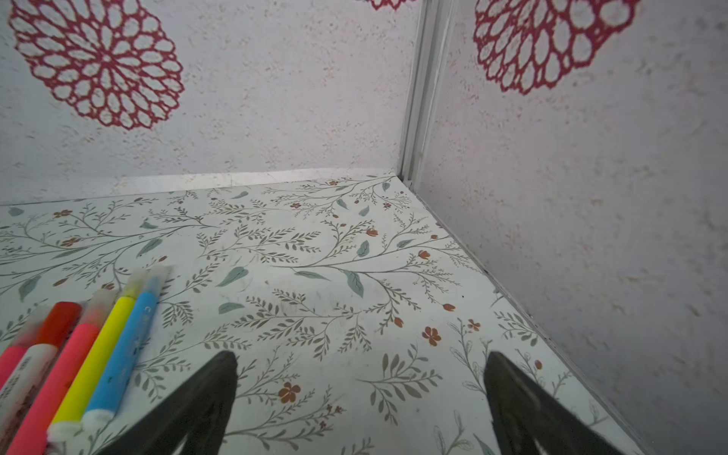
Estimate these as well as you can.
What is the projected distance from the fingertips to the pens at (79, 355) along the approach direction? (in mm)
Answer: It's 68 millimetres.
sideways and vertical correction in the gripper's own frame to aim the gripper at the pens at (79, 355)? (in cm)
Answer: Move the gripper 20.9 centimetres left and 8.1 centimetres down.
